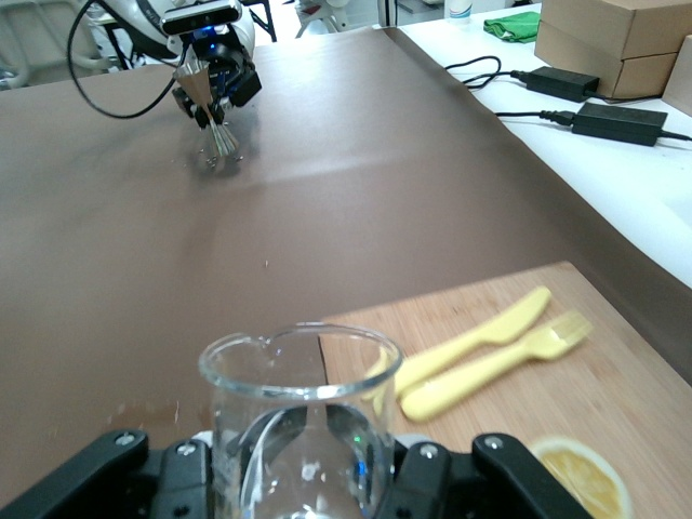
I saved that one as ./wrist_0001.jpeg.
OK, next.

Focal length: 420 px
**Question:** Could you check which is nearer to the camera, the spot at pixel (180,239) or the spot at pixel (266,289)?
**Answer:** the spot at pixel (266,289)

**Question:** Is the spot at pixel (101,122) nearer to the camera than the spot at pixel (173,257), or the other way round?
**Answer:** the spot at pixel (173,257)

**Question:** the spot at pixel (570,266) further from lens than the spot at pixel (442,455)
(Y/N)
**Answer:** Y

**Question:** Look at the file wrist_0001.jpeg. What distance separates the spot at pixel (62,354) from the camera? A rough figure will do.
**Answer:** 0.40 m

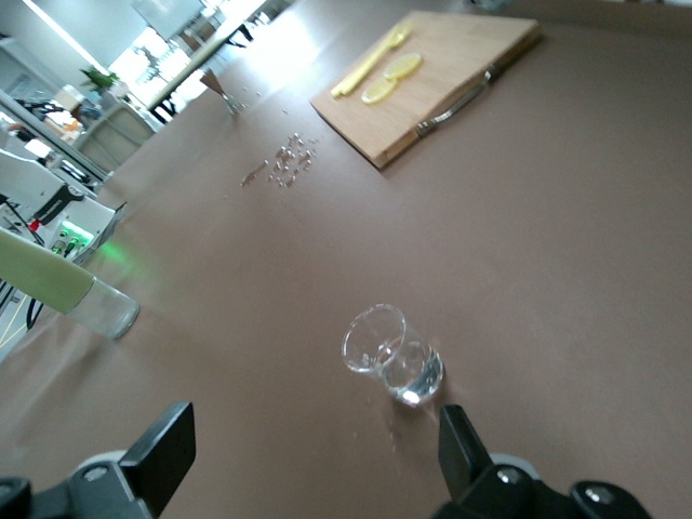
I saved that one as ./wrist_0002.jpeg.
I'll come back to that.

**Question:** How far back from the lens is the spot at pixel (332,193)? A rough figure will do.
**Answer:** 0.54 m

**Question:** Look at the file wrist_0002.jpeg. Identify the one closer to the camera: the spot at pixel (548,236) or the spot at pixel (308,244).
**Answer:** the spot at pixel (548,236)

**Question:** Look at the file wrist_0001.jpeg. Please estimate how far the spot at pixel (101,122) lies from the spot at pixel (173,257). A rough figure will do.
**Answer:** 0.56 m

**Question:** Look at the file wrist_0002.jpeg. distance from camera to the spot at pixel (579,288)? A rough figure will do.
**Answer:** 0.27 m

